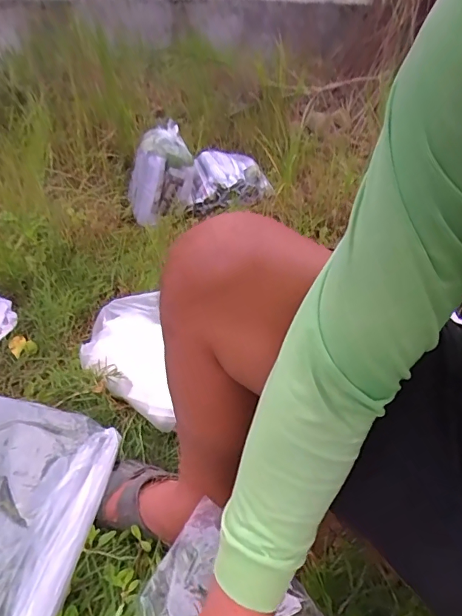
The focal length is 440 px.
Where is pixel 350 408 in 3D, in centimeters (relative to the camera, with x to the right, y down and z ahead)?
(8.9, 7.5, 32.3)

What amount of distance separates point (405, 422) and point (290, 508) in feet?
0.438

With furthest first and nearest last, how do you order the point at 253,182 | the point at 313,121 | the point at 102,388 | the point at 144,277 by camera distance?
the point at 313,121 → the point at 253,182 → the point at 144,277 → the point at 102,388

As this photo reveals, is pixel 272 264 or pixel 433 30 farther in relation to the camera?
pixel 272 264

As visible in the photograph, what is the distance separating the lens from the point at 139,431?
29.48 inches

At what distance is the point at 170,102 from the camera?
6.504 feet

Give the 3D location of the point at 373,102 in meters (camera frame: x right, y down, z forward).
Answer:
(0.708, -1.025, 2.176)

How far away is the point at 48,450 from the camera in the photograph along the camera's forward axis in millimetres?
659

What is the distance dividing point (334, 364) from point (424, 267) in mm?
91

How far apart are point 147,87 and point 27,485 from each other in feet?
6.553

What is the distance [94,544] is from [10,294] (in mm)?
605

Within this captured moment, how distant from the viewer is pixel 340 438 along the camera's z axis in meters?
0.332

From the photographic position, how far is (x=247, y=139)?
187.3 centimetres

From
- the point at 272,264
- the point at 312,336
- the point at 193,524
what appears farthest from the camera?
the point at 193,524

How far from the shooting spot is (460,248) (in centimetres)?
26.4

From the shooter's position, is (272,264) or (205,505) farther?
(205,505)

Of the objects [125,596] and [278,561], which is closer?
[278,561]

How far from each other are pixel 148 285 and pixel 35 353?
0.289m

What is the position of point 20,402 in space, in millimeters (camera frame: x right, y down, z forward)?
(-324, 145, 673)

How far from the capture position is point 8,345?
35.67 inches

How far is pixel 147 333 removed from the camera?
904mm

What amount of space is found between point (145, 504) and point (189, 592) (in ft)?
0.458

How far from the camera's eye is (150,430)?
29.76 inches
